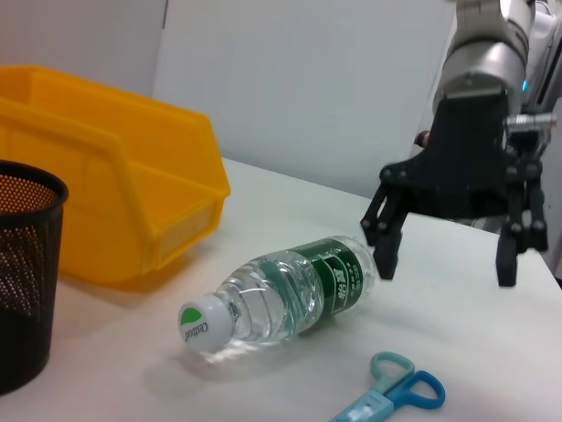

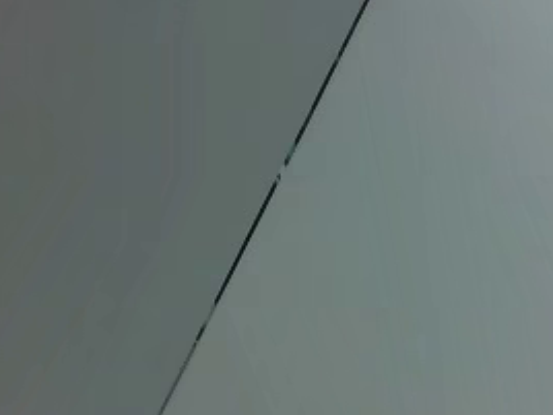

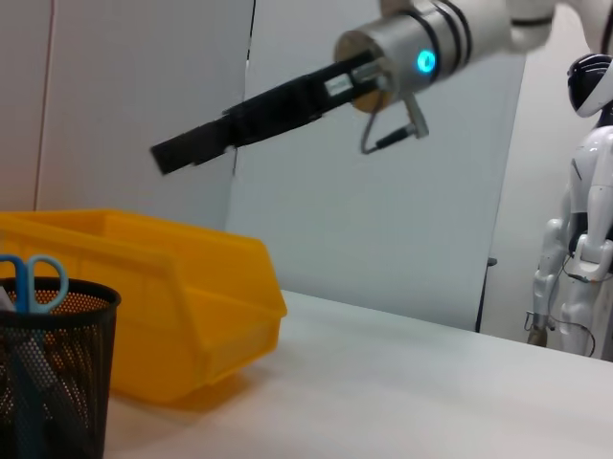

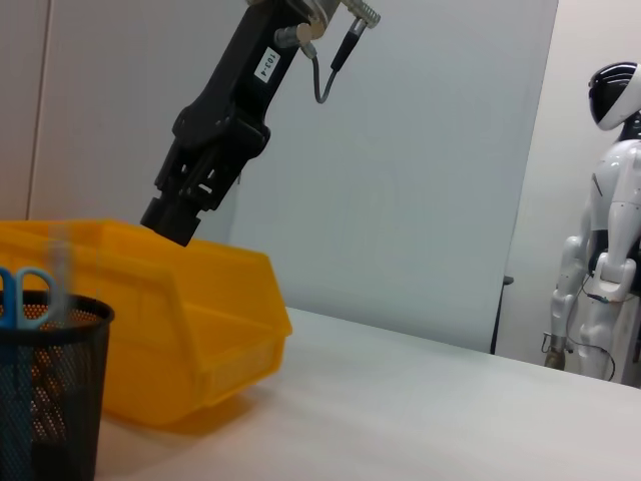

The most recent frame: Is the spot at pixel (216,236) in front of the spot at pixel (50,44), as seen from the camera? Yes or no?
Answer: no
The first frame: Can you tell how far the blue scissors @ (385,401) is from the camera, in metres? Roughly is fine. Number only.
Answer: 0.34
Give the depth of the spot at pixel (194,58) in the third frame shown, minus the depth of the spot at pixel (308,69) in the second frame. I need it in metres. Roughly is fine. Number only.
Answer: -0.15
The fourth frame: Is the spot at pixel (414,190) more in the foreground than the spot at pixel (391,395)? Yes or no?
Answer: no
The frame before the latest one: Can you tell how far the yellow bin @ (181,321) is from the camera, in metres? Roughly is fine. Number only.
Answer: 0.42
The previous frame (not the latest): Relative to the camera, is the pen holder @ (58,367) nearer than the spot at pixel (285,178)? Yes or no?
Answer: yes
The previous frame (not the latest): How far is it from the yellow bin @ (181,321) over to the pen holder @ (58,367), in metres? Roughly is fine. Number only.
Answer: 0.11
